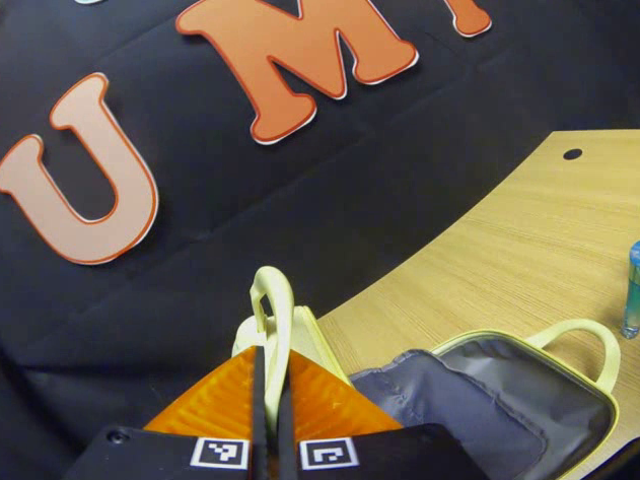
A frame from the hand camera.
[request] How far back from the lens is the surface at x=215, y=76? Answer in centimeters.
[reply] approximately 40.7cm
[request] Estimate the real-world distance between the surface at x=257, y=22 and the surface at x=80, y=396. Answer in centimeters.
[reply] approximately 80.4cm
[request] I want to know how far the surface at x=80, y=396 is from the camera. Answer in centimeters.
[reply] approximately 41.7cm
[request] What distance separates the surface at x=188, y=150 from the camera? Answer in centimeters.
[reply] approximately 44.4cm
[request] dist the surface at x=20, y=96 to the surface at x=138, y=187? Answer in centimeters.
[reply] approximately 29.8cm
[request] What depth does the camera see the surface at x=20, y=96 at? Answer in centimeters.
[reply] approximately 31.1cm
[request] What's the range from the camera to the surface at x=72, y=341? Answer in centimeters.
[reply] approximately 45.7cm
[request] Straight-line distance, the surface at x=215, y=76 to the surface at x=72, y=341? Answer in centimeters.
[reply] approximately 59.9cm
